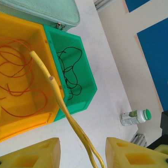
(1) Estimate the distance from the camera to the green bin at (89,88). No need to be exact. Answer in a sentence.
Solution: It's about 365 millimeters away.
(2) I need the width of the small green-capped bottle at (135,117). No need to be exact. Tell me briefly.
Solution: Roughly 49 millimeters.
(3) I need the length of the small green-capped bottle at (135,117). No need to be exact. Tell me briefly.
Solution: 115 millimeters end to end.
